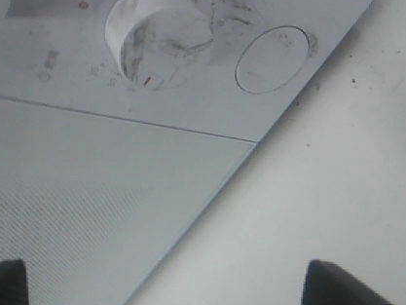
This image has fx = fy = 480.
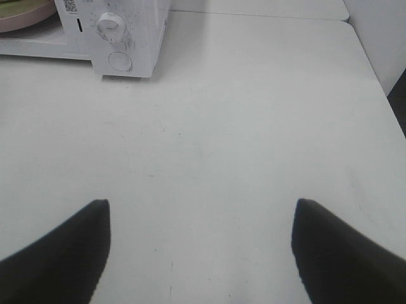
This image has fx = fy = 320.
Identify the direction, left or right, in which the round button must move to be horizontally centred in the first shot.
Left.
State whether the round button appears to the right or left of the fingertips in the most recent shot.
Left.
